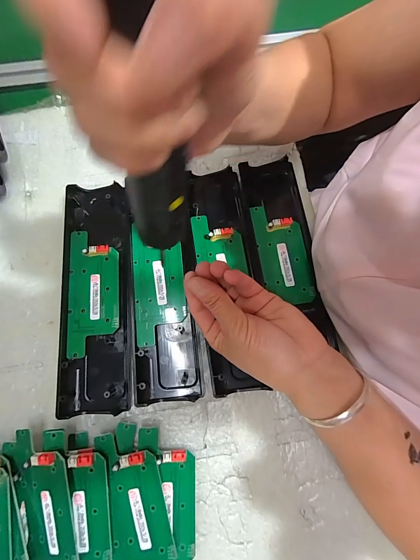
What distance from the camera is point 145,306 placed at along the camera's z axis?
28.1cm

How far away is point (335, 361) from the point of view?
0.208m

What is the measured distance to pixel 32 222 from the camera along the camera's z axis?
301mm

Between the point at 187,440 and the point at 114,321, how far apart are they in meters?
0.141

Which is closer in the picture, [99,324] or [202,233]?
[99,324]

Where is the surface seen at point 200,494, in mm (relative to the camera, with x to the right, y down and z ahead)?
(-12, 205, 259)

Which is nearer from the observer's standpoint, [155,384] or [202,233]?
[155,384]

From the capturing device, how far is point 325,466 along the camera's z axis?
0.273m

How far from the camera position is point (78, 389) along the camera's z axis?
0.264 m

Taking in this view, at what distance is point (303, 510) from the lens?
26.5 centimetres

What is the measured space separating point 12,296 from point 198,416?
244mm

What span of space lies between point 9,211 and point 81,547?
13.77 inches

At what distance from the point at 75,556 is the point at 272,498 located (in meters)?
0.178

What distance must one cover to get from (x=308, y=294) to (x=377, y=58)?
0.205 metres

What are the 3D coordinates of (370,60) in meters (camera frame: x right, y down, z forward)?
(0.123, -0.172, 0.214)

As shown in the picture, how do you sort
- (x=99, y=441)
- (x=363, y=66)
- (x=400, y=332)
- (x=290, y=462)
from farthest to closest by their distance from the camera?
(x=290, y=462) > (x=99, y=441) > (x=363, y=66) > (x=400, y=332)

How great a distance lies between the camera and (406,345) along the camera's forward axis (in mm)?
179

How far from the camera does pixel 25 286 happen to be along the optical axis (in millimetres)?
286

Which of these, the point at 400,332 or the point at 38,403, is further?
the point at 38,403

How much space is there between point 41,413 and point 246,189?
1.098 feet

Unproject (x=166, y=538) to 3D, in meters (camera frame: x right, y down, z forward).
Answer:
(-0.041, 0.230, 0.239)

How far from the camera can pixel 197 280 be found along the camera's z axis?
19.8 centimetres

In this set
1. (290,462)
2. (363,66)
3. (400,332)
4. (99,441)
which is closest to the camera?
(400,332)
